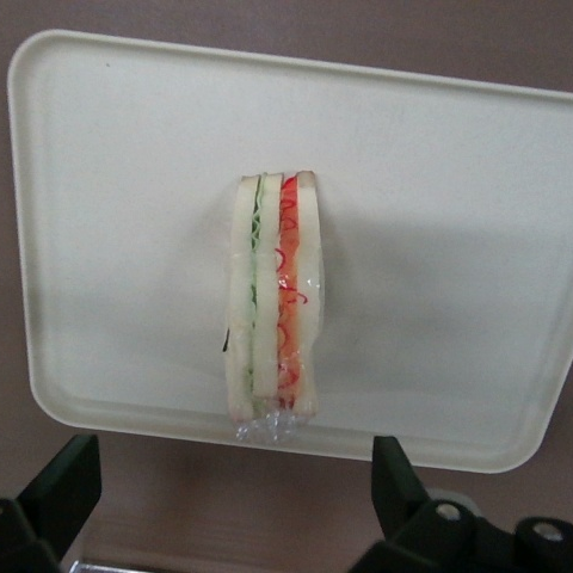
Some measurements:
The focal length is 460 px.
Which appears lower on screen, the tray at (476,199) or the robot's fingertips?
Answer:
The robot's fingertips
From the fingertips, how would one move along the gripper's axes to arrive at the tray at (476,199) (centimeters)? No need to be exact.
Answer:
Right by 14 centimetres / up by 9 centimetres / forward by 14 centimetres
